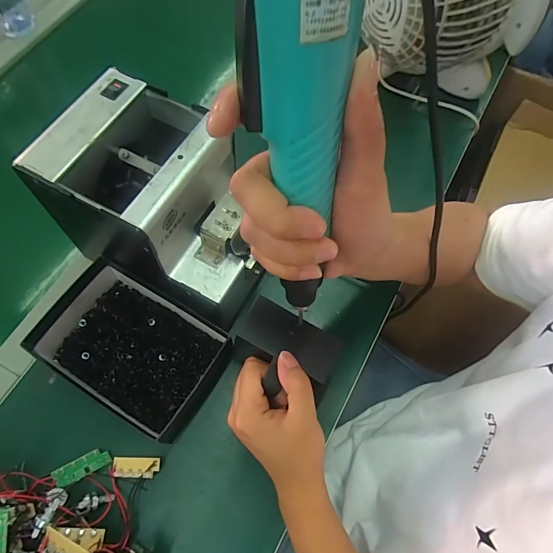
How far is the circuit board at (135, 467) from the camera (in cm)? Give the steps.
Opposite edges: (112, 467), (160, 468)
Real span: about 4.4 cm
Apparent span = sqrt((160 - 112)^2 + (468 - 467)^2) = 48 px
Focal length: about 360 px
Distance = focal length * real span / apparent span = 360 * 4.4 / 48 = 33.0 cm
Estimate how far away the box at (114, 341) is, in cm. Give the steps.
Opposite edges: (59, 300), (206, 398)
Real span: about 17.5 cm
Apparent span = sqrt((206 - 59)^2 + (398 - 300)^2) = 177 px
Distance = focal length * real span / apparent span = 360 * 17.5 / 177 = 35.6 cm
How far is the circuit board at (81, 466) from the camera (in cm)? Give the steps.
Opposite edges: (53, 482), (109, 454)
Real span: about 5.7 cm
Apparent span = sqrt((109 - 53)^2 + (482 - 454)^2) = 63 px
Distance = focal length * real span / apparent span = 360 * 5.7 / 63 = 32.6 cm
